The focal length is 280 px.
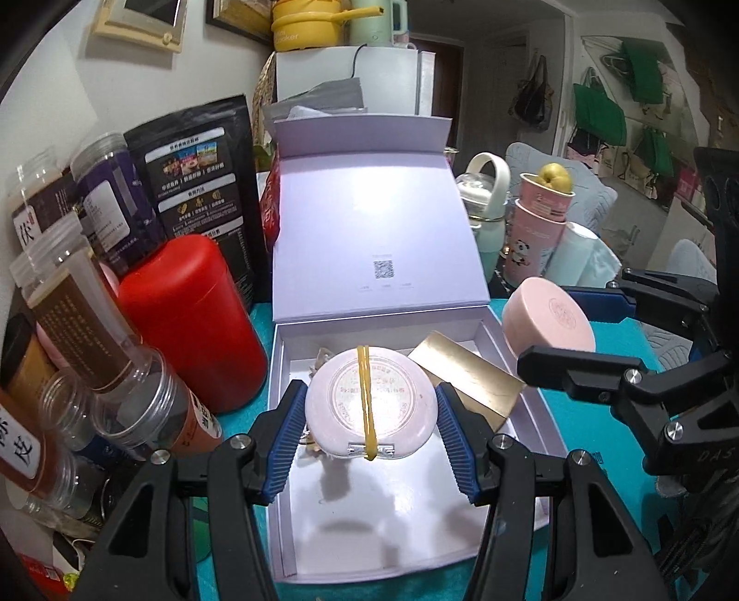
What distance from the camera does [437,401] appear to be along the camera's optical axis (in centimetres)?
11.3

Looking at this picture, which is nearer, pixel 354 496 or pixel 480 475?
pixel 480 475

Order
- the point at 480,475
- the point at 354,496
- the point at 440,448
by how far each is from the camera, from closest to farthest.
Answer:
the point at 480,475 < the point at 354,496 < the point at 440,448

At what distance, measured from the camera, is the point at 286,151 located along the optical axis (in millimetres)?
312

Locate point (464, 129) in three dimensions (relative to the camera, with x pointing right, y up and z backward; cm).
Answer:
(116.6, 219.9, -274.8)

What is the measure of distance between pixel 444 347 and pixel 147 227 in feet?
0.91

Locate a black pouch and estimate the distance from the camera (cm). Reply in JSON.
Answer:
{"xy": [199, 180], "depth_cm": 22.5}

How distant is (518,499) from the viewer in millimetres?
52

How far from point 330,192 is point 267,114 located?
30.4 cm

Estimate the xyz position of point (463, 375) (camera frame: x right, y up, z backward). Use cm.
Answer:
(7.8, -5.1, -21.9)

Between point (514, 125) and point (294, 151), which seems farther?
point (514, 125)

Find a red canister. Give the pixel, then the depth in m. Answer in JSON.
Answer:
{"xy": [194, 319], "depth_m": 0.181}

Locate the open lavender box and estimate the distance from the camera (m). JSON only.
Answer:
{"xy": [416, 523], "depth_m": 0.177}

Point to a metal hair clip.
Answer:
(324, 356)

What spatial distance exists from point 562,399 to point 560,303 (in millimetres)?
220

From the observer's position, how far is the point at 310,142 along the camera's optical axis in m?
0.31

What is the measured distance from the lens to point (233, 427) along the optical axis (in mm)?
236

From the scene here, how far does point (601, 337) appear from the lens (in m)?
0.32

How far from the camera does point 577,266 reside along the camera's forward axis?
34.5 cm

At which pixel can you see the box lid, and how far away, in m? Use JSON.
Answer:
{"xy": [374, 250], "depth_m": 0.286}

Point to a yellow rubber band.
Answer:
(367, 403)

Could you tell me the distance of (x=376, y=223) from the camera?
0.970 ft

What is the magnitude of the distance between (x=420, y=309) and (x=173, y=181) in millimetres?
280
